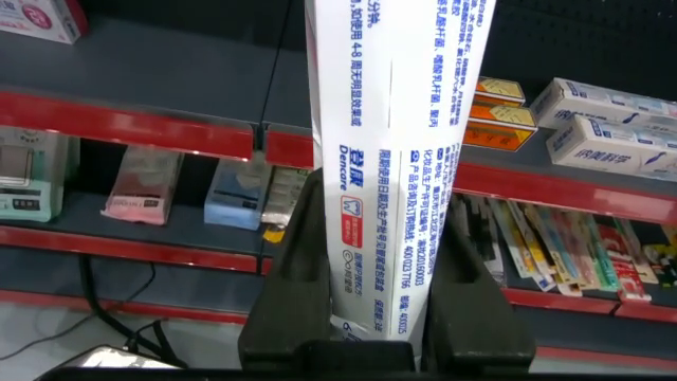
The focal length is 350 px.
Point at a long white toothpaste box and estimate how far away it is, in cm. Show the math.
Location: (615, 147)
Endpoints: (610, 172), (617, 122)
Size in the image = sqrt((617 - 610)^2 + (172 - 122)^2) = 50 px
Actual size: about 6.3 cm
Depth = focal length * actual size / size in the image = 350 * 6.3 / 50 = 44.1 cm
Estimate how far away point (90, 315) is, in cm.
105.4
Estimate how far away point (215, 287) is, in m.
1.07
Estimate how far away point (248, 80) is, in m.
0.43
